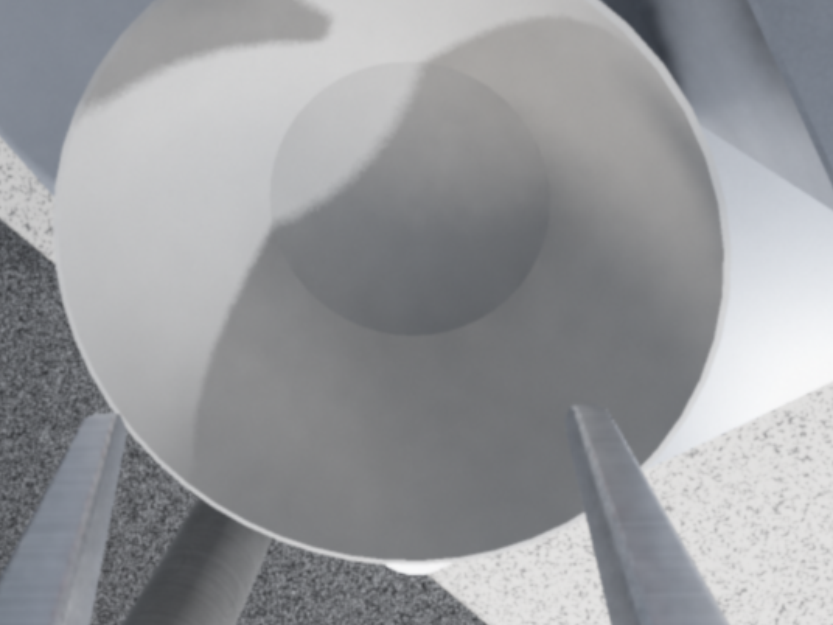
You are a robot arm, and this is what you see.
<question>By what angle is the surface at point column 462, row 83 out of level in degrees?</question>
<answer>1</answer>
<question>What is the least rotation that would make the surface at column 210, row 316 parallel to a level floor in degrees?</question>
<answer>64</answer>
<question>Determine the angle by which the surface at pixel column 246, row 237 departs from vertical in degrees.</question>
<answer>41</answer>
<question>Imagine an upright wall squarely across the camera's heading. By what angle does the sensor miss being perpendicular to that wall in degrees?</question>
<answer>24</answer>
